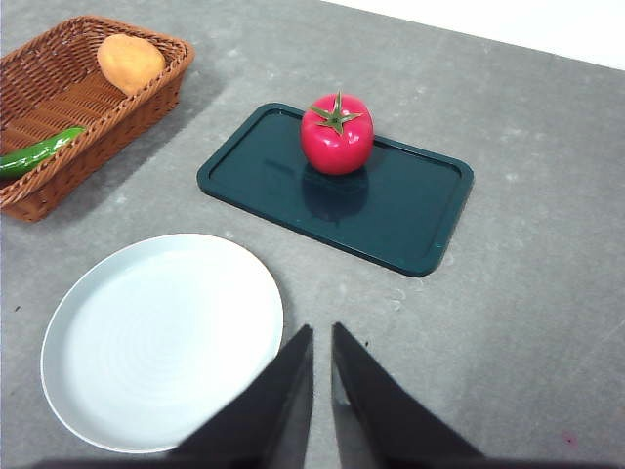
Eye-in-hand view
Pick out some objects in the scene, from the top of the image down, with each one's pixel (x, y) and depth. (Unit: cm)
- brown wicker basket: [54, 83]; 55.4 cm
- red tomato: [337, 136]; 43.1 cm
- green chili pepper: [16, 164]; 44.2 cm
- dark green tray: [399, 212]; 44.7 cm
- white plate: [151, 342]; 35.8 cm

